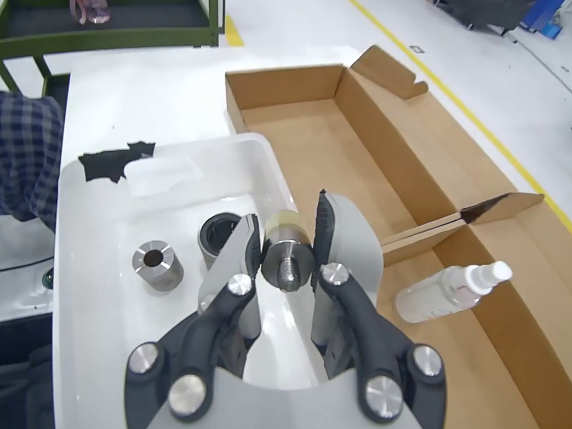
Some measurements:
> Would cropping away the left half of the photo leave the small metal cap at (x=383, y=394) in it?
1) no
2) yes
2
> If a point cloud filter discards everything beyond a cutoff distance, which of the small metal cap at (x=383, y=394) or the bottle at (x=453, y=289) could survive while the other is cut?
1) the bottle
2) the small metal cap
2
> Is it a mistake to think the bottle at (x=453, y=289) is larger in real life than the small metal cap at (x=383, y=394)?
1) no
2) yes
1
> If the small metal cap at (x=383, y=394) were laid flat and centered on top of the bottle at (x=453, y=289), would it overhang the edges?
1) no
2) yes
1
